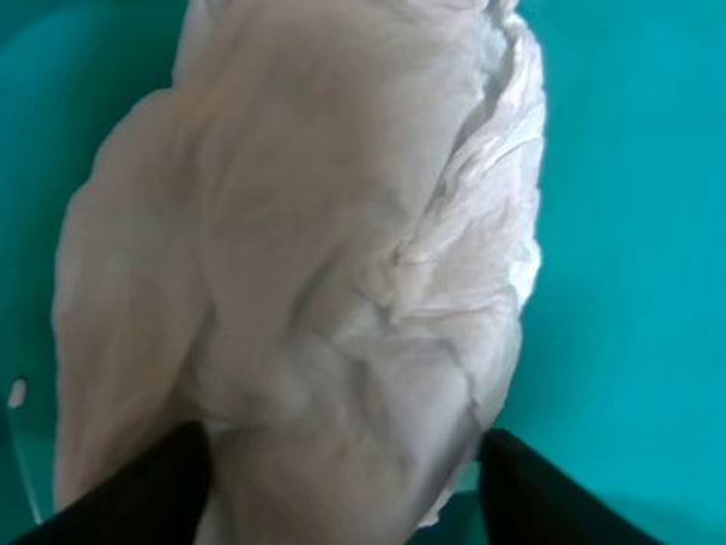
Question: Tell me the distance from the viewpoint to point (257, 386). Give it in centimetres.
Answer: Depth: 8.2 centimetres.

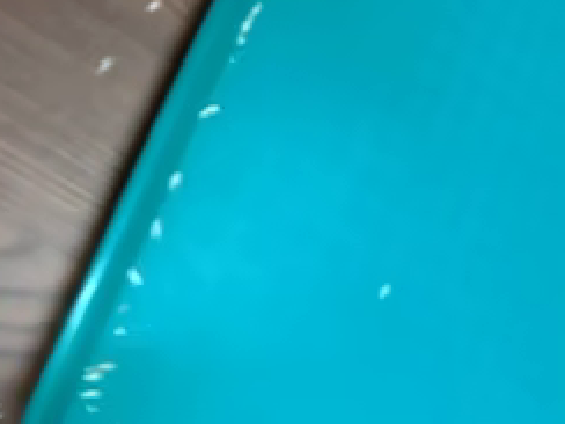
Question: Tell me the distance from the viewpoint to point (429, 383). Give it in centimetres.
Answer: Depth: 33.7 centimetres.

